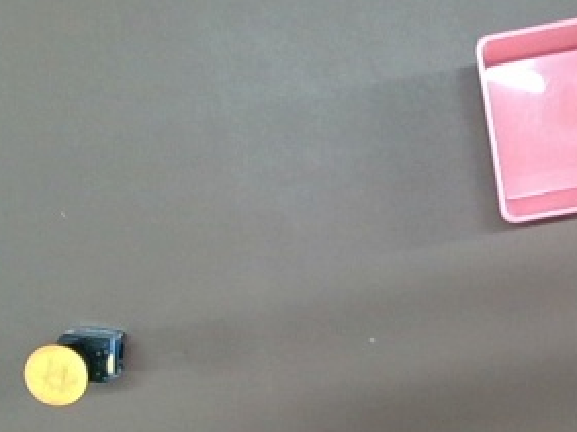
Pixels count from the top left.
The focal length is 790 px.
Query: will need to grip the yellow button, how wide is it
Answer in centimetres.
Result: About 3.9 centimeters
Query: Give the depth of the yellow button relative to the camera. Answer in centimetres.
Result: About 48.7 centimeters
